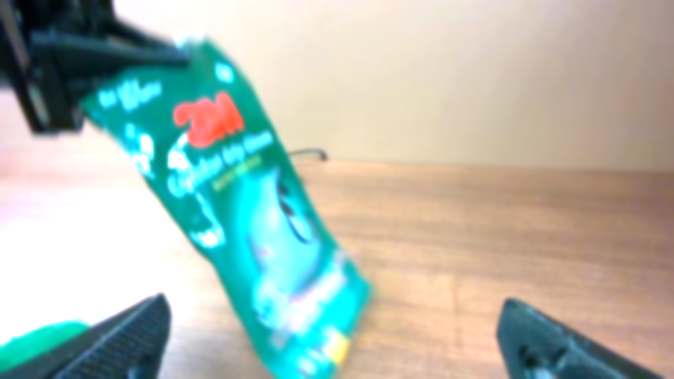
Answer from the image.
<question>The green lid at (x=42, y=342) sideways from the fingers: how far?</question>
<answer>17.1 cm to the left</answer>
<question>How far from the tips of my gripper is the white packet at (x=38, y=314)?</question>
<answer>About 37.6 cm</answer>
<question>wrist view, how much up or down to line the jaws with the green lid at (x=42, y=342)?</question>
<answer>9.4 cm down</answer>
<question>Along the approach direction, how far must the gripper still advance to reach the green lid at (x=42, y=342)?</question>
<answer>About 7.0 cm</answer>
